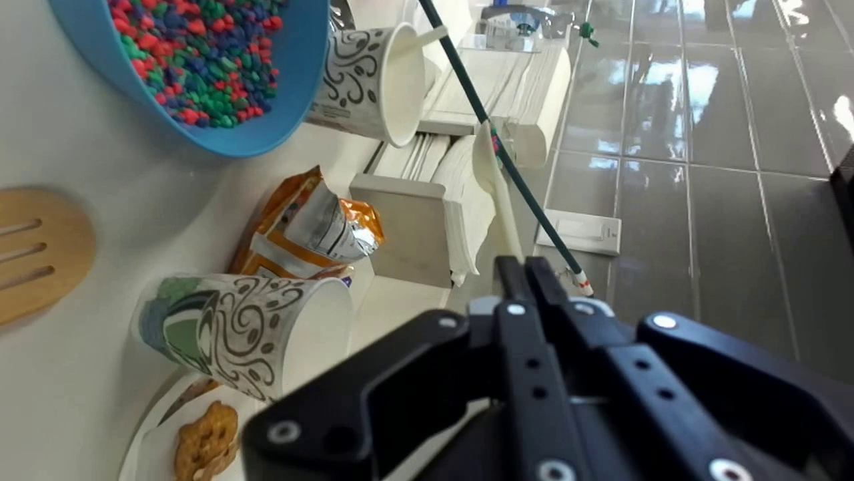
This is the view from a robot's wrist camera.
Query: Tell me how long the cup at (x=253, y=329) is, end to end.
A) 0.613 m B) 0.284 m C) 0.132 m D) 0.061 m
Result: C
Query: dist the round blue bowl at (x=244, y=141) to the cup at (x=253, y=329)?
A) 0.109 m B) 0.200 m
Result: A
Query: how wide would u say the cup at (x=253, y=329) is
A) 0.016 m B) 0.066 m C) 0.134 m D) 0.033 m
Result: B
